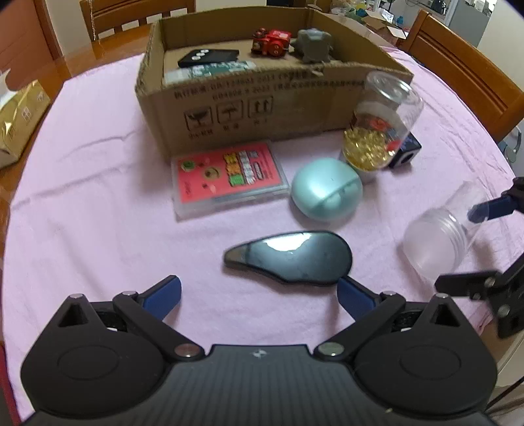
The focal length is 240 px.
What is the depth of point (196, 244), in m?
0.166
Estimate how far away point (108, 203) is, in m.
0.176
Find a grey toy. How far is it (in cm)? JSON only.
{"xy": [314, 44], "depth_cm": 23.5}
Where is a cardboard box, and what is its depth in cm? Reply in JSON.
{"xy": [262, 108], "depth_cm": 17.4}
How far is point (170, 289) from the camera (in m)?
0.122
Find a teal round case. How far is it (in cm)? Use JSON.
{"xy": [327, 188], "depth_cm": 16.8}
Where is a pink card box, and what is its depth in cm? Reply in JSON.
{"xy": [229, 177], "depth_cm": 18.2}
